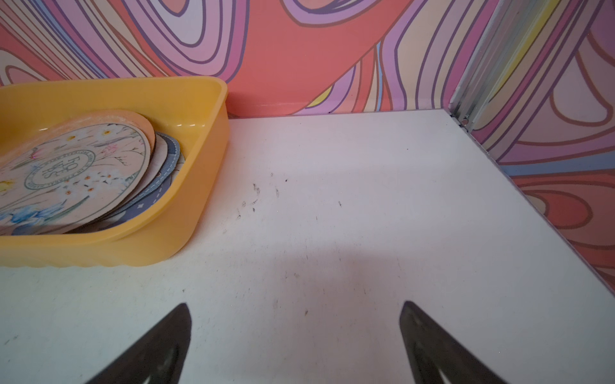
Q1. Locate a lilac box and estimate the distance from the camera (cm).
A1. This photo doesn't show any lilac box.

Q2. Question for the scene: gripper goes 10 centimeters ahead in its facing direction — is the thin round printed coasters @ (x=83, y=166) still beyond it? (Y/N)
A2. Y

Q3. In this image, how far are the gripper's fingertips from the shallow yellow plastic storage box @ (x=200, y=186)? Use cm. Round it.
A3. 17 centimeters

